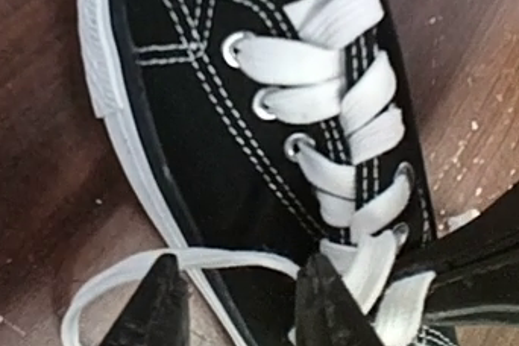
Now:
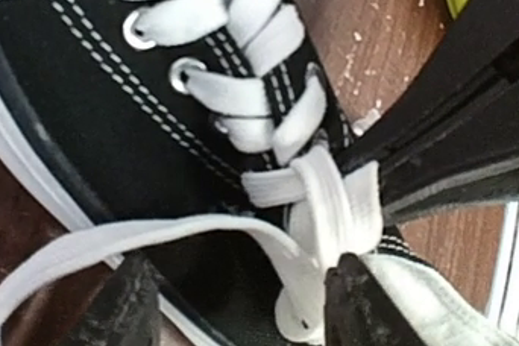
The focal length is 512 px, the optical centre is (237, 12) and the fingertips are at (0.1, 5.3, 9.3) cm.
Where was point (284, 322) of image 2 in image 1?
out of view
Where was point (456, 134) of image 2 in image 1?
[508, 270]
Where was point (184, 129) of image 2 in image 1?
[288, 190]
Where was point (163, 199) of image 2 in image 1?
[251, 244]
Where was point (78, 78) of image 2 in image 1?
[207, 134]
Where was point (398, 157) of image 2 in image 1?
[454, 274]
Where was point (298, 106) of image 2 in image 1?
[379, 198]
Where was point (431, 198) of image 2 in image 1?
[476, 315]
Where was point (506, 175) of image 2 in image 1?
out of view
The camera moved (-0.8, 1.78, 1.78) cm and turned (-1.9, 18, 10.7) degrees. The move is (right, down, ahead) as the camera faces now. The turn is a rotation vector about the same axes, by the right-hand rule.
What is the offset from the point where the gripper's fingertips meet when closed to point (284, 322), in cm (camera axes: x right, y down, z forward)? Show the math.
Same point in image 1: out of view, so can't triangulate
Depth ≈ 10.9 cm
Right of the camera ≈ 1.1 cm
Down from the camera ≈ 7.6 cm
From the fingertips = (right, down, depth) − fingertips = (1.1, 7.6, 10.9) − (0.1, 5.3, 9.3) = (1.0, 2.3, 1.6) cm
If I closed now, would that point be between the fingertips? no
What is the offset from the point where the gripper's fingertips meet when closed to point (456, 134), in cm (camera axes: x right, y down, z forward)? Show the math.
Same point in image 1: (508, 270)
Lens distortion: too large to triangulate
Depth ≈ 9.6 cm
Right of the camera ≈ 4.4 cm
Down from the camera ≈ 2.5 cm
From the fingertips = (right, down, depth) − fingertips = (4.4, 2.5, 9.6) − (0.1, 5.3, 9.3) = (4.3, -2.8, 0.3) cm
If I closed now, would that point be between the fingertips? no
